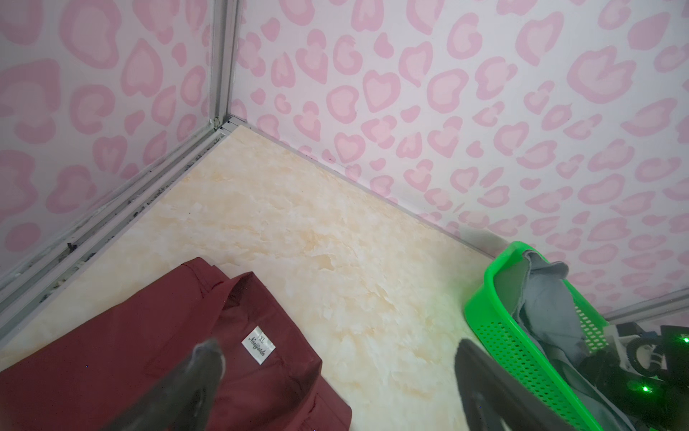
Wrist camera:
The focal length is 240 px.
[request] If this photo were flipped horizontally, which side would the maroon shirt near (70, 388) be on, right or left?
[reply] right
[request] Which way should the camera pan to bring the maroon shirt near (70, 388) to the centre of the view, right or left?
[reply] left
